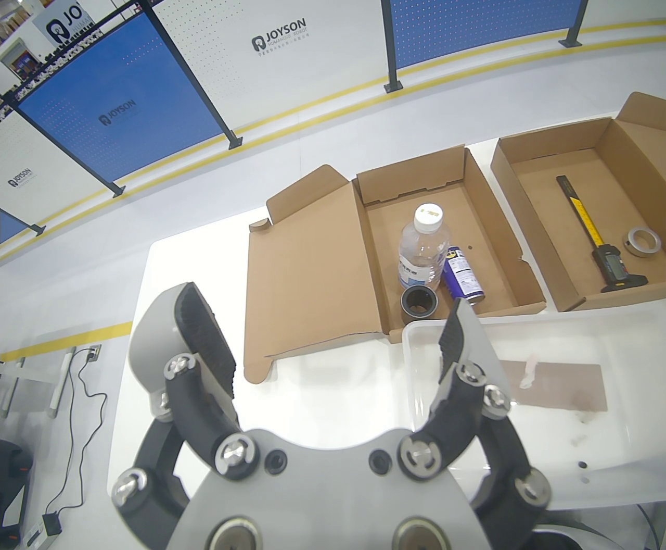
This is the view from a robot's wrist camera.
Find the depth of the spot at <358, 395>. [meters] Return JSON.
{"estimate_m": 0.39}

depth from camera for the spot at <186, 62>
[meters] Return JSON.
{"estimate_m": 1.75}

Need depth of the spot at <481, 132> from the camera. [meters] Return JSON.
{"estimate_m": 1.58}

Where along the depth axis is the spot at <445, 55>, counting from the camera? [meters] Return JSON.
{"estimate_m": 1.88}

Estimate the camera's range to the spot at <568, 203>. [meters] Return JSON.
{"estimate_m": 0.41}

